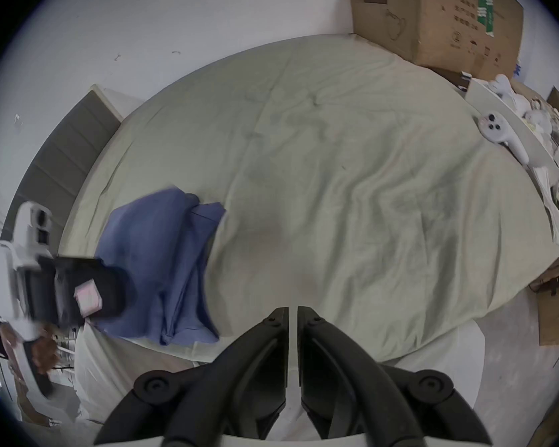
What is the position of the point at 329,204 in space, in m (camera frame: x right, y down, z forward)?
(0.051, -0.020, 0.190)

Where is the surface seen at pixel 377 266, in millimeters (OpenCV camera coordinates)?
(87, 38, 151)

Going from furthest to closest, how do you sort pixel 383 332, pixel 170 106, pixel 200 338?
1. pixel 170 106
2. pixel 200 338
3. pixel 383 332

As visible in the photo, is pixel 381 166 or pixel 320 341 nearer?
pixel 320 341

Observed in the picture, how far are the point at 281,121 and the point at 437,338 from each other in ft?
1.13

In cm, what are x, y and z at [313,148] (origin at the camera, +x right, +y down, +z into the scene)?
(4.3, -9.8, 23.2)

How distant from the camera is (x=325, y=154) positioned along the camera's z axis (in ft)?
0.73

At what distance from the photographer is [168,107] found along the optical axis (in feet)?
1.69

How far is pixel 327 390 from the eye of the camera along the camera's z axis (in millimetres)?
57

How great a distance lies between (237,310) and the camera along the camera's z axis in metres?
0.17

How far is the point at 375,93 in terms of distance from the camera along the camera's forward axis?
267mm

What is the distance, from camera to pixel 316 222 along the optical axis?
18.5 cm

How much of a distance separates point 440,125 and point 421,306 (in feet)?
0.92

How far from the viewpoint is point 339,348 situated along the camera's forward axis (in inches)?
2.43

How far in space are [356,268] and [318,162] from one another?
0.433 feet

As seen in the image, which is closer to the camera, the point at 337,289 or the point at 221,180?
the point at 337,289

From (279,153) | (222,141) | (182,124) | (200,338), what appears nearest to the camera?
(200,338)

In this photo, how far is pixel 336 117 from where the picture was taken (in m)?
0.25

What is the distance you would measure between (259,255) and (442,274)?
18.1 centimetres

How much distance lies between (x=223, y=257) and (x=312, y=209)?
10.7 centimetres

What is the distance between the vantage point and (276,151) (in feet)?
0.80

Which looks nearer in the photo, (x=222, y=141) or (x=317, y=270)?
(x=317, y=270)

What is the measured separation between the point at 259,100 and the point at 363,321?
1.316 ft
